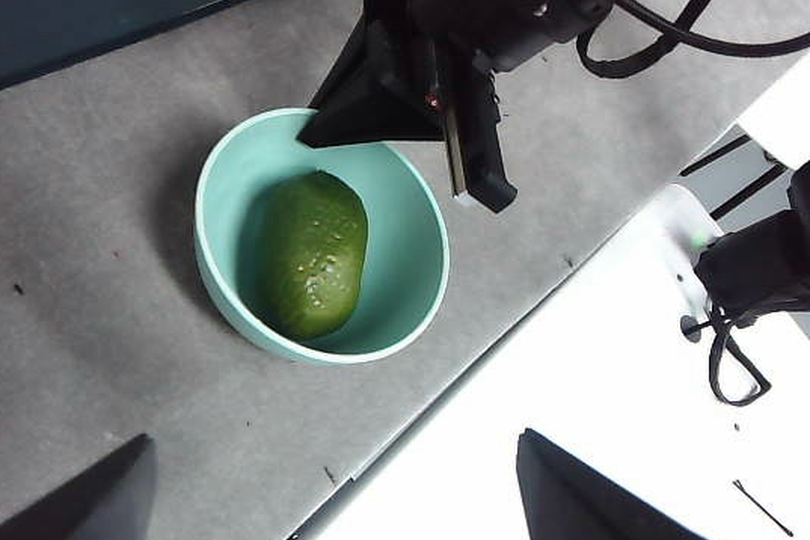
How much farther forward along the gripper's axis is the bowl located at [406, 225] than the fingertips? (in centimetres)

22.5

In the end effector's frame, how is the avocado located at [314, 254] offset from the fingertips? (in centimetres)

left: 1.2, down: 2.1, forward: 18.2

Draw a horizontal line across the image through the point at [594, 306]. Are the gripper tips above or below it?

Below

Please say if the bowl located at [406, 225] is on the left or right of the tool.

right

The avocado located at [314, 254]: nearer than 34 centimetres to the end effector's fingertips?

Yes

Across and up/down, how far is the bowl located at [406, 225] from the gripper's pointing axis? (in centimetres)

right: 3.3, down: 2.0

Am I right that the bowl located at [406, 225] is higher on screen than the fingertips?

Yes

